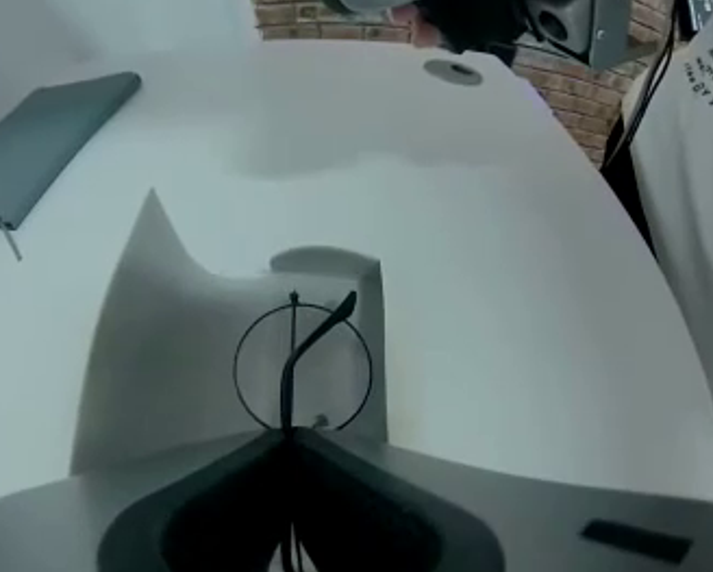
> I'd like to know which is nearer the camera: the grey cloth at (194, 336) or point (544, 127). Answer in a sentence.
Between the grey cloth at (194, 336) and point (544, 127), the one more in the foreground is the grey cloth at (194, 336).
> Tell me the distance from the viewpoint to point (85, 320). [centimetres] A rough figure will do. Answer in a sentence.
Measured from the camera, point (85, 320) is 13cm away.
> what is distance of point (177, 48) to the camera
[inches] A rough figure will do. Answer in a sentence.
The range from the camera to point (177, 48) is 13in.
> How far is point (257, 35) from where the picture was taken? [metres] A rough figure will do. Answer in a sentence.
In camera coordinates, point (257, 35) has a depth of 0.77m.
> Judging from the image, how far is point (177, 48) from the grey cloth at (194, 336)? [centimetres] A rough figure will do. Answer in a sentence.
A straight line from point (177, 48) to the grey cloth at (194, 336) would be 44cm long.
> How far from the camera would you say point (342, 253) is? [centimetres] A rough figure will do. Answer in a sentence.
From the viewpoint of this photo, point (342, 253) is 18cm away.
